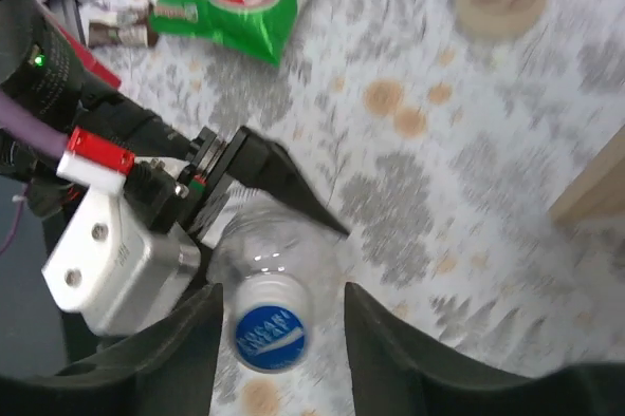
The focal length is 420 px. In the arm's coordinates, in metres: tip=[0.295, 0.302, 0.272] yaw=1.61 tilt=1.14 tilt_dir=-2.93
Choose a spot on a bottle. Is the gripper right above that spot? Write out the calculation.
Bottle: pixel (494, 10)
Going straight down, the gripper lands at: (283, 292)
Gap right in the picture ≈ 0.113 m
Gap up in the picture ≈ 0.253 m
Picture right, in the arm's axes = (cos(yaw), sin(yaw)) = (cos(1.61), sin(1.61)) = (-0.039, 0.999)
Picture up, in the arm's axes = (-sin(yaw), cos(yaw)) = (-0.999, -0.039)
Move = gap right × picture right + gap up × picture up = 0.113 × (-0.039, 0.999) + 0.253 × (-0.999, -0.039) = (-0.257, 0.103) m
Target = tip + move = (0.295, 0.302) + (-0.257, 0.103) = (0.038, 0.405) m
Length of the move = √((-0.257)² + 0.103²) = 0.277 m
Lined up (within 0.02 m)? 0.277 ≥ 0.02, so no
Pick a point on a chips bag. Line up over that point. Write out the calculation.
Chips bag: pixel (250, 17)
Going straight down, the gripper lands at: (283, 292)
Gap right in the picture ≈ -0.106 m
Gap up in the picture ≈ 0.294 m
Picture right, in the arm's axes = (cos(yaw), sin(yaw)) = (cos(1.61), sin(1.61)) = (-0.039, 0.999)
Picture up, in the arm's axes = (-sin(yaw), cos(yaw)) = (-0.999, -0.039)
Move = gap right × picture right + gap up × picture up = -0.106 × (-0.039, 0.999) + 0.294 × (-0.999, -0.039) = (-0.290, -0.117) m
Target = tip + move = (0.295, 0.302) + (-0.290, -0.117) = (0.005, 0.185) m
Length of the move = √((-0.290)² + (-0.117)²) = 0.313 m
Lined up before moving (within 0.02 m)? 0.313 ≥ 0.02, so no
